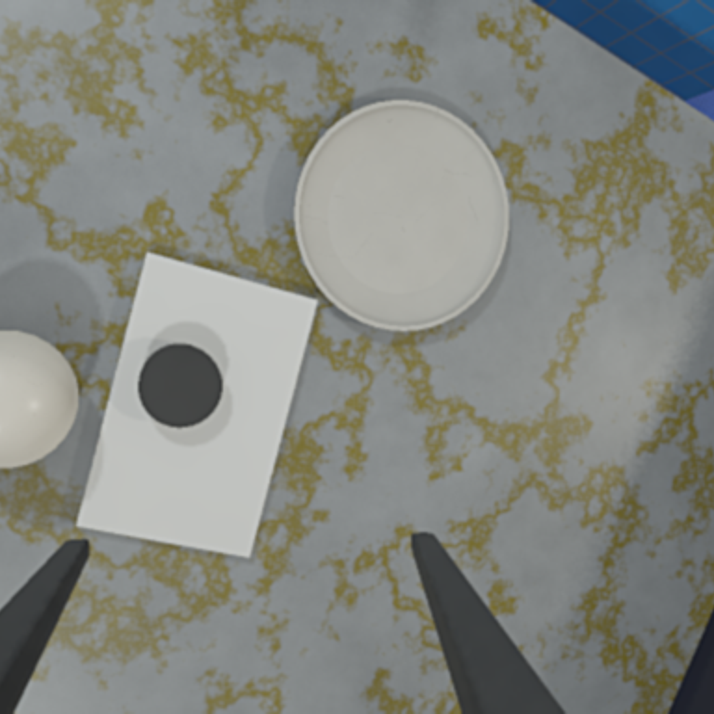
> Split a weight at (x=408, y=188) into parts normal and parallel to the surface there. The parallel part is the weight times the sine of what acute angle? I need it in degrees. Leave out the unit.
0
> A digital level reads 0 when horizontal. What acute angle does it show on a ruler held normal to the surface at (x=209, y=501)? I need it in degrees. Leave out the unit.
90
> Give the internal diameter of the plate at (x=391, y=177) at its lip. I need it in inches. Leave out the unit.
5
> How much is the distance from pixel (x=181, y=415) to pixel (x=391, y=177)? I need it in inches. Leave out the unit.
7
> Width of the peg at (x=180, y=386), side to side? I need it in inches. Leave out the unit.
2
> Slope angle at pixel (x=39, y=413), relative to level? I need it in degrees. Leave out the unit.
38
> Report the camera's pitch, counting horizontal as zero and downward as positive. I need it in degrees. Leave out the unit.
72
